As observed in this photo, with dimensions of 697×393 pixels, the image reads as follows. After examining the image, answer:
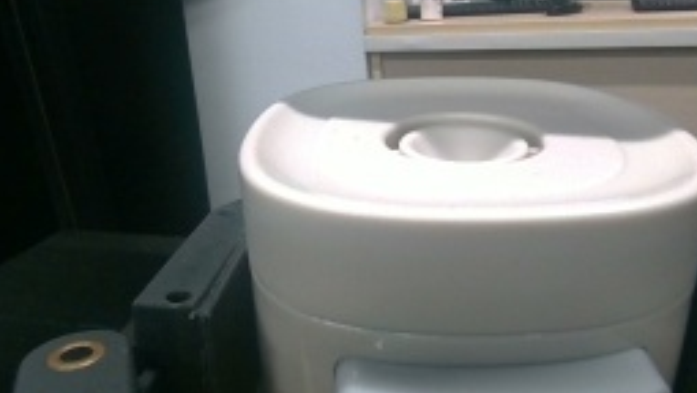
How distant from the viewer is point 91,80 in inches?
61.03

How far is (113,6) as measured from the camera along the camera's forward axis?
57.12 inches

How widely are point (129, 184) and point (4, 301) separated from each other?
4.584ft

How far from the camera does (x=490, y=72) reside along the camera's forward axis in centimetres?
142.4

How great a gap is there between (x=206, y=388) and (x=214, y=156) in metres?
1.75

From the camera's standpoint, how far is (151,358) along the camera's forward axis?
74 mm

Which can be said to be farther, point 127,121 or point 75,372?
point 127,121

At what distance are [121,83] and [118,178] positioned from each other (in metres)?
0.28

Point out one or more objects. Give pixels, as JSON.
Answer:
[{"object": "white lidded container", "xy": [463, 279]}]

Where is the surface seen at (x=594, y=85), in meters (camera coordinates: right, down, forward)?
(0.581, -0.261, 1.354)

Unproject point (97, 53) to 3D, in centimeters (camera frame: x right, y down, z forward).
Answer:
(-61.3, -35.3, 151.2)

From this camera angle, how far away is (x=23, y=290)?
0.34 meters

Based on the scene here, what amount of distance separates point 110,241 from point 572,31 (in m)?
1.21

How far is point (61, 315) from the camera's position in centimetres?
31.4

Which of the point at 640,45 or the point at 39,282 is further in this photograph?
the point at 640,45

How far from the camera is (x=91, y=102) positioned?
1577 mm

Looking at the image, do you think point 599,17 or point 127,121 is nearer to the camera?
point 599,17

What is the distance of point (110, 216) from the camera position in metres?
1.66
